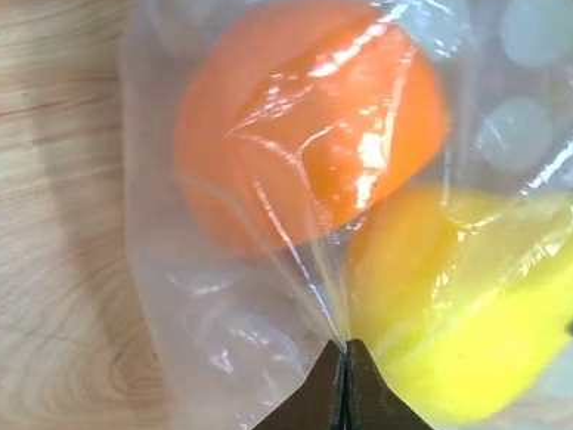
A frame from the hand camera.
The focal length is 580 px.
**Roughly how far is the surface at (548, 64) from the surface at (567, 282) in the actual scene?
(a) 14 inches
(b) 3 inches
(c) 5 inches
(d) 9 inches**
(c)

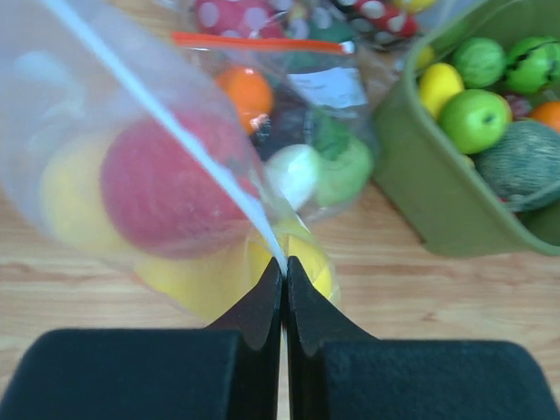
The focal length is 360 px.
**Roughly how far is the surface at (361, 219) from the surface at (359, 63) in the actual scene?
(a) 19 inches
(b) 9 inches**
(b)

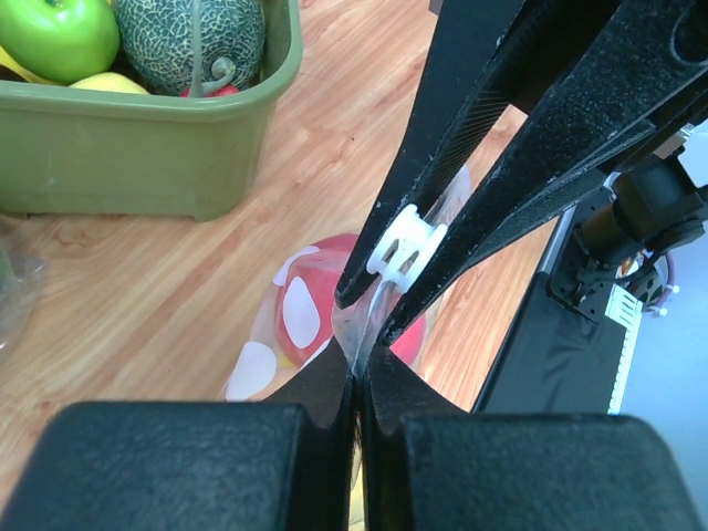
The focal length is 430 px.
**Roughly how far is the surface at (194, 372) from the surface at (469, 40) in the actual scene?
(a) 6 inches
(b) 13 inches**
(b)

